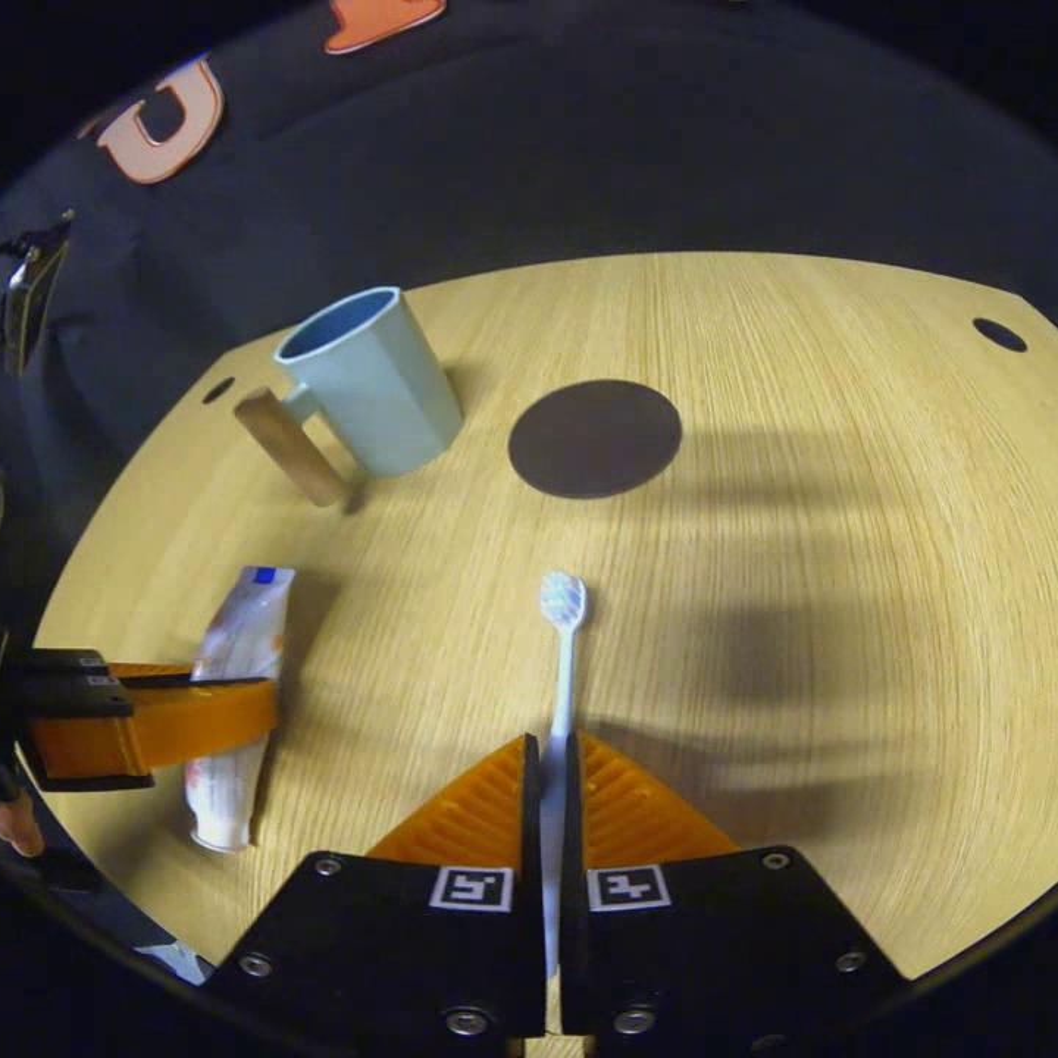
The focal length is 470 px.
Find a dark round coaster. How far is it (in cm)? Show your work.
Pixel: (595, 435)
Opposite edges: (510, 438), (681, 438)
Span in pixels = 681 − 510 = 171 px
True span ≈ 9.1 cm
Distance from the camera = focal length × true span ÷ span in pixels = 470 × 9.1 ÷ 171 = 25.0 cm
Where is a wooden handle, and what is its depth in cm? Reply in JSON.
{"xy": [263, 416], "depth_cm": 17.2}
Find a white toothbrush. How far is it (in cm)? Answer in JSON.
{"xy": [563, 592], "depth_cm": 18.5}
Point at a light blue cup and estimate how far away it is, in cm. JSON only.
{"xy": [354, 354], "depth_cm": 18.2}
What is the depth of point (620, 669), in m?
0.168
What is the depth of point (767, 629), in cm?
16.1
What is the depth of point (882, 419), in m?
0.200
